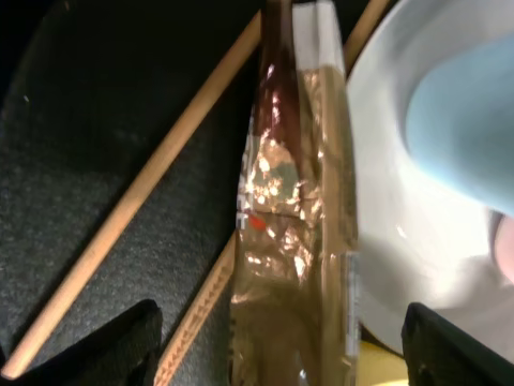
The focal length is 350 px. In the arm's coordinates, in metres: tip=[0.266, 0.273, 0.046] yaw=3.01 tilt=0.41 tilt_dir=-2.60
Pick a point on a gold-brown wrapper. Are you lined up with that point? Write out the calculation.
Gold-brown wrapper: at (293, 301)
Going straight down, the gripper lands at: (262, 292)
Offset right in the picture ≈ 0.009 m
Offset up in the picture ≈ -0.002 m
Picture right, in the arm's axes = (cos(yaw), sin(yaw)) = (cos(3.01), sin(3.01)) = (-0.991, 0.131)
Picture up, in the arm's axes = (-sin(yaw), cos(yaw)) = (-0.131, -0.991)
Move = offset right × picture right + offset up × picture up = 0.009 × (-0.991, 0.131) + (-0.002) × (-0.131, -0.991) = (-0.009, 0.003) m
New position = tip + move = (0.266, 0.273) + (-0.009, 0.003) = (0.257, 0.276) m
Length of the move = √((-0.009)² + 0.003²) = 0.009 m
Lined up (within 0.02 m)? 0.009 < 0.02, so yes
